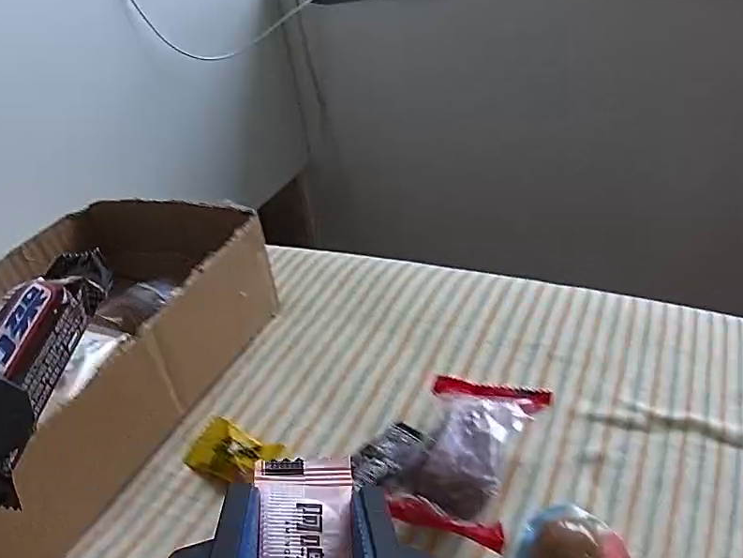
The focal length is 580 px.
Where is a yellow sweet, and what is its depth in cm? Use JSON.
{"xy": [229, 446], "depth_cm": 26.1}
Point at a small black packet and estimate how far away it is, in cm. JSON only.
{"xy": [388, 446], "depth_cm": 24.4}
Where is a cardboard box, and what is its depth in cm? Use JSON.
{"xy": [145, 400], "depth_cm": 25.7}
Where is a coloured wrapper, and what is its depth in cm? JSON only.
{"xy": [570, 545], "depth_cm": 18.2}
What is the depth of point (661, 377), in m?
0.245
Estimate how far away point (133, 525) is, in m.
0.244
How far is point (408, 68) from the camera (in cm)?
67.2
